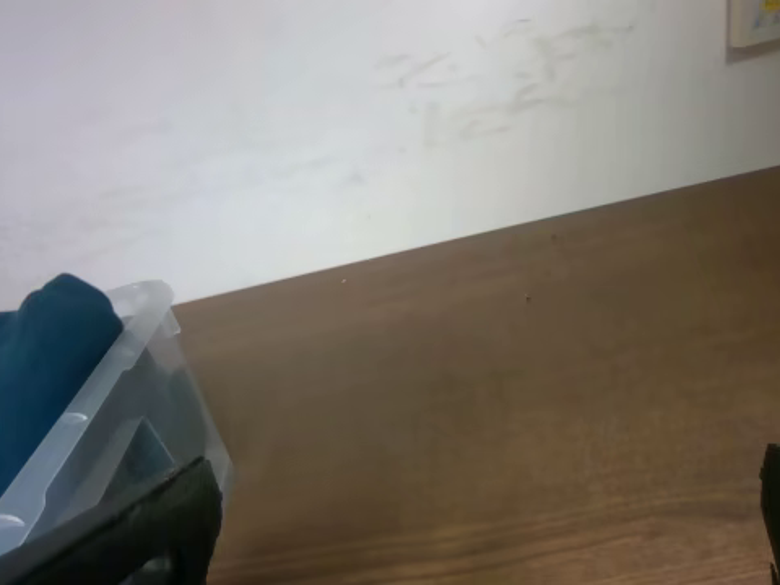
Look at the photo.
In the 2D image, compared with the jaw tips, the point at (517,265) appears higher.
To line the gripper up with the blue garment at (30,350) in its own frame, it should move 18.6 centimeters to the left and 4.4 centimeters down.
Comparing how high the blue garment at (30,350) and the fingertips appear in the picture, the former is higher.
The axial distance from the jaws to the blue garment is 11.8 centimeters.
